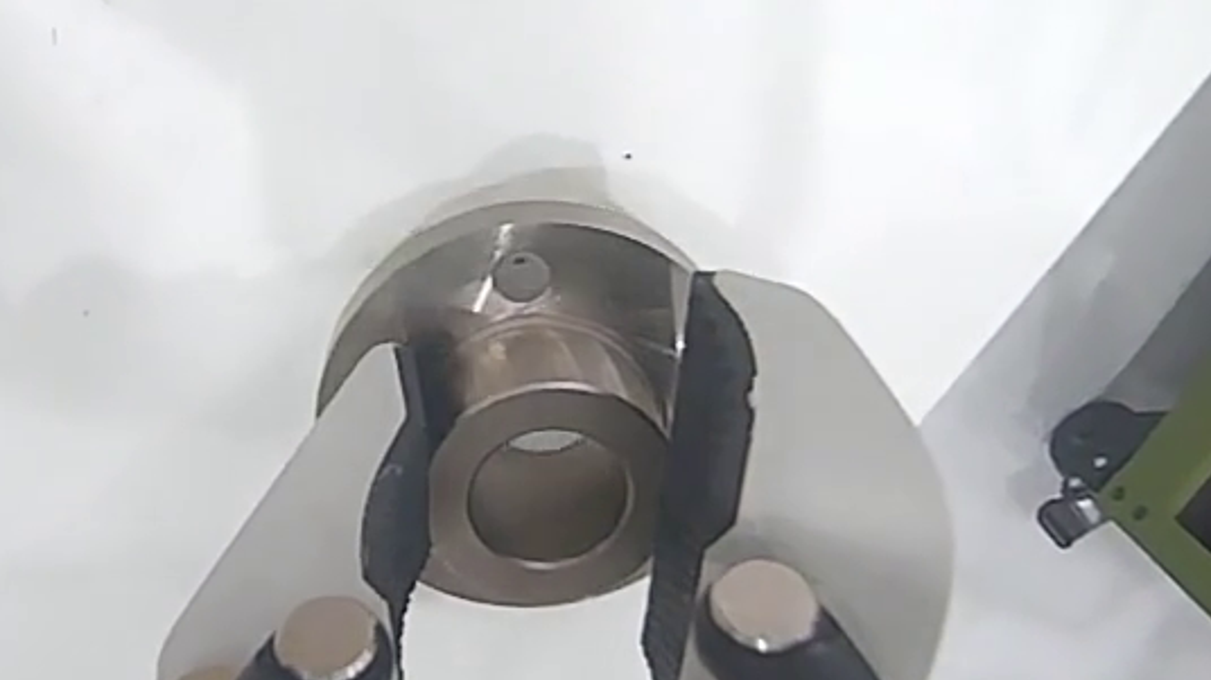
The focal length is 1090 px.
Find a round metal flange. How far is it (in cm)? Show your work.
Position in the image: (541, 317)
Edge pixels: (468, 598), (521, 201)
Apparent span = √((521 - 468)² + (598 - 201)²) = 401 px
True span ≈ 4.7 cm
Depth = focal length × true span / apparent span = 1090 × 4.7 / 401 = 12.8 cm
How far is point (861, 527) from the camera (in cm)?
9.7
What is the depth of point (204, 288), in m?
0.141
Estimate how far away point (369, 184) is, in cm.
13.6
